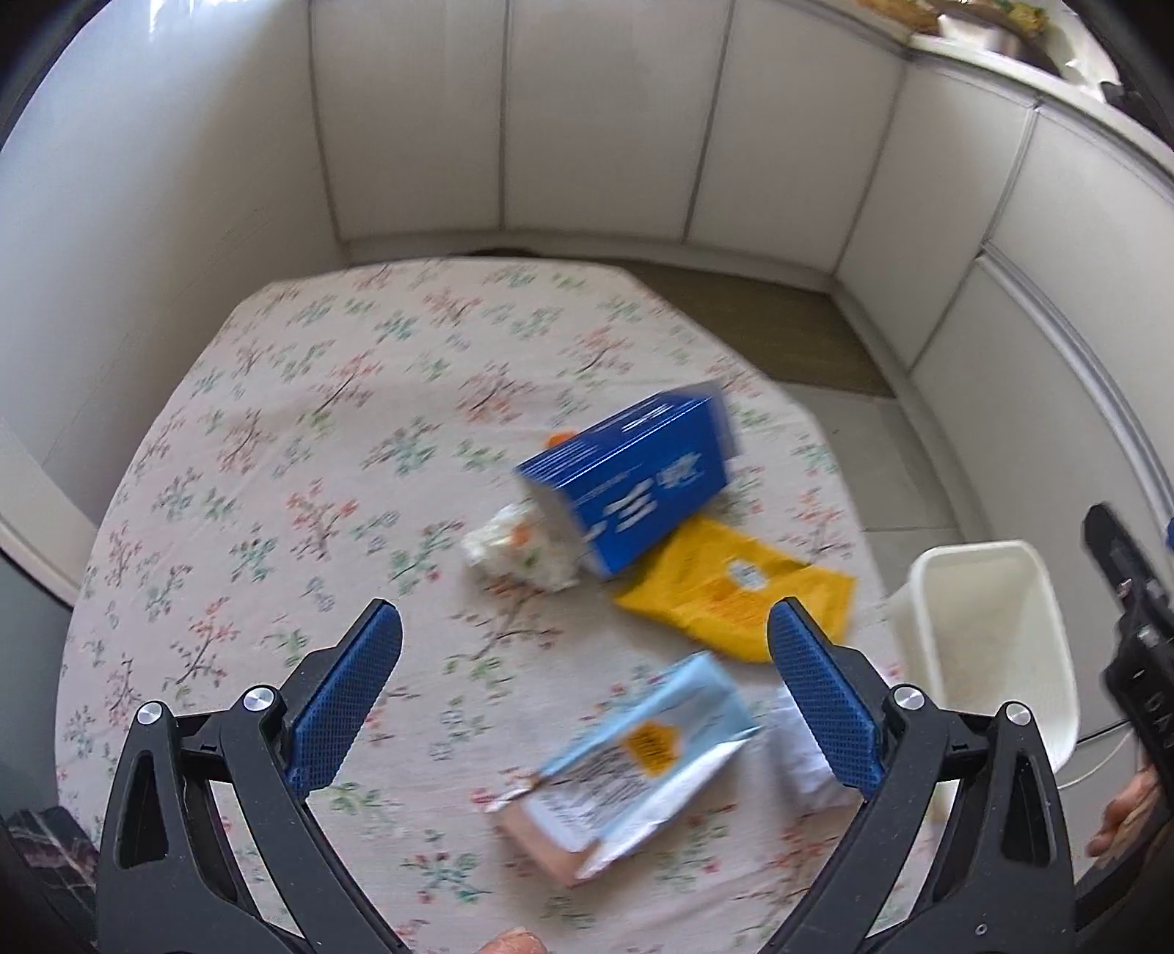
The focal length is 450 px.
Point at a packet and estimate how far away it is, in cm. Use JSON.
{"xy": [632, 764], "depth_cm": 16.1}
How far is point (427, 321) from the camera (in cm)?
35.2
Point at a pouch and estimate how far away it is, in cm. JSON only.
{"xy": [734, 588], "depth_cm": 23.7}
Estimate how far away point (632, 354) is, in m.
0.36
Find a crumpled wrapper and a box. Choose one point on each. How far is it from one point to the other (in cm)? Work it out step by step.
Crumpled wrapper: pixel (525, 547), depth ≈ 22.5 cm
Box: pixel (632, 478), depth ≈ 22.4 cm
Difference across the image ≈ 6.4 cm
Depth difference = 22.5 − 22.4 = 0.1 cm
Straight-line distance = √(difference across the image² + depth difference²) = √(6.4² + 0.1²) = 6.4 cm
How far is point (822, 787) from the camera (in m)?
0.14
